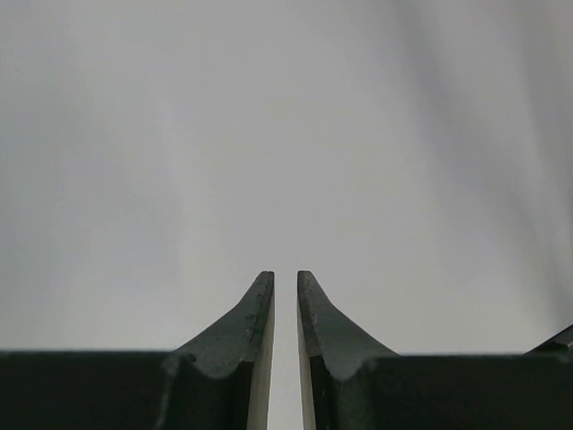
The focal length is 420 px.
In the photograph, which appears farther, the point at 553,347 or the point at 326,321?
the point at 553,347

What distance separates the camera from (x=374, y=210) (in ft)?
1.151

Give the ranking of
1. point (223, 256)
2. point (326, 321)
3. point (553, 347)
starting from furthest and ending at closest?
point (553, 347)
point (223, 256)
point (326, 321)

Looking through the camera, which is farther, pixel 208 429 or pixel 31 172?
pixel 31 172

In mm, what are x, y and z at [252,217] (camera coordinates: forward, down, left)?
(306, 0, 26)

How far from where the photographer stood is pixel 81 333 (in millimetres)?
264

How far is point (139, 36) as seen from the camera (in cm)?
27.0

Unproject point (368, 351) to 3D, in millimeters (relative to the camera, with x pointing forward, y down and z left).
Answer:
(77, 26, -15)

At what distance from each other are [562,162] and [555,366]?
0.525m

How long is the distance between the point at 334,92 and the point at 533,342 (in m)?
0.369

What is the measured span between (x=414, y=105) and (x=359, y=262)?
0.145m

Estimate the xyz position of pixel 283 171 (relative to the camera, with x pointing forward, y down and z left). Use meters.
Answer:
(0.314, -0.034, 0.003)

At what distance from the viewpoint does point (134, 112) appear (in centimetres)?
26.9

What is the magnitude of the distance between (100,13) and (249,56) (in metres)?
0.099

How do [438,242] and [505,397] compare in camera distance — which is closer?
[505,397]

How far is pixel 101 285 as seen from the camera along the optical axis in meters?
0.268

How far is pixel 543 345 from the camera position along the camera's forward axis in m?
0.472

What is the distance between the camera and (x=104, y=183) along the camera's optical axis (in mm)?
265

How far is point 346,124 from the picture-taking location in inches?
13.18

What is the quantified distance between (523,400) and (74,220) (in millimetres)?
275

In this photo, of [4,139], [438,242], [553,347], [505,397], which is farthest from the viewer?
[553,347]

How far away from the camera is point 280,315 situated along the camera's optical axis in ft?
1.051

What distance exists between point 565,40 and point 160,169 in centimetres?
45.8
